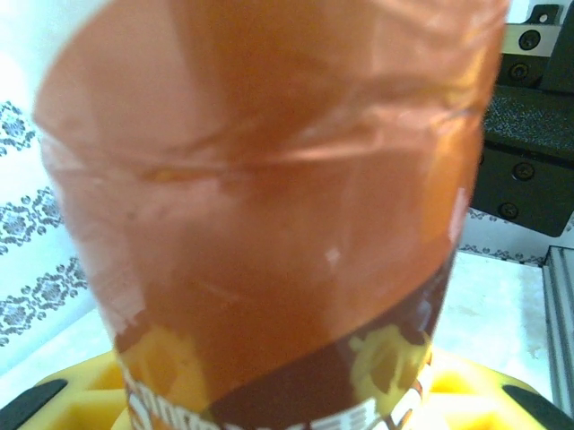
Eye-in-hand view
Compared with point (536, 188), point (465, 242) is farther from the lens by 63.5 centimetres.
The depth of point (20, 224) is 53.9 centimetres.
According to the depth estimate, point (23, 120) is 52.2 centimetres from the camera.
